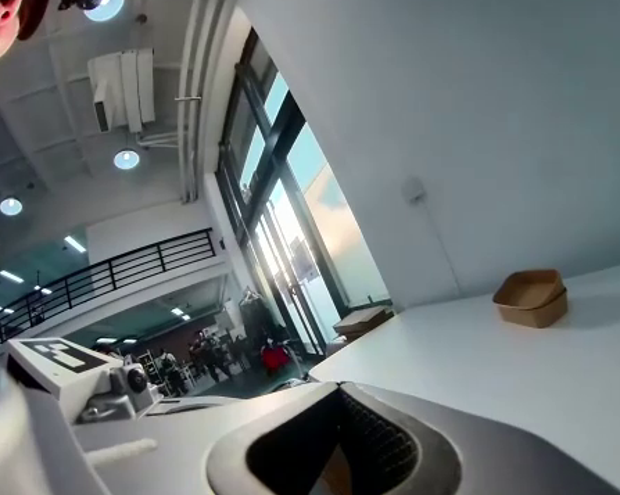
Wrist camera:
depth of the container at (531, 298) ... 0.31m
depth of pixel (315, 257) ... 2.03m
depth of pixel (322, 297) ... 2.21m
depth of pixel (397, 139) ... 0.84m
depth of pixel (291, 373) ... 2.68m
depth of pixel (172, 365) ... 3.57m
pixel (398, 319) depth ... 0.84m
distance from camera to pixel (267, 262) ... 3.35m
